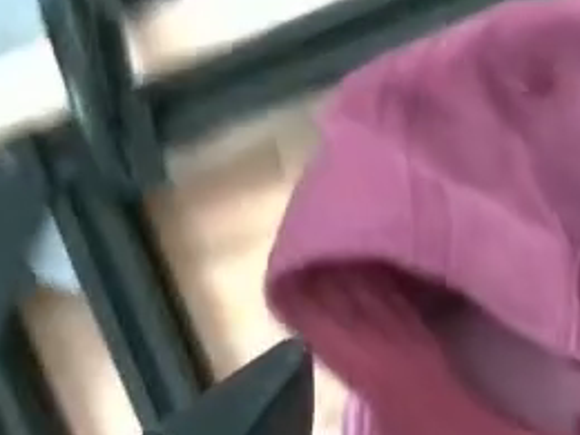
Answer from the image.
closer to camera: the surface at x=538, y=398 or the surface at x=168, y=262?
Answer:
The surface at x=538, y=398
closer to camera: the surface at x=320, y=275 or the surface at x=177, y=277?
Answer:
The surface at x=320, y=275
closer to camera: the surface at x=360, y=1 or the surface at x=369, y=253?
Answer:
The surface at x=369, y=253
What distance is the surface at x=324, y=257 from the camera at?
Answer:
About 16.4 centimetres
Distance, the surface at x=168, y=262 to the surface at x=360, y=1?
Answer:
About 10.7 centimetres
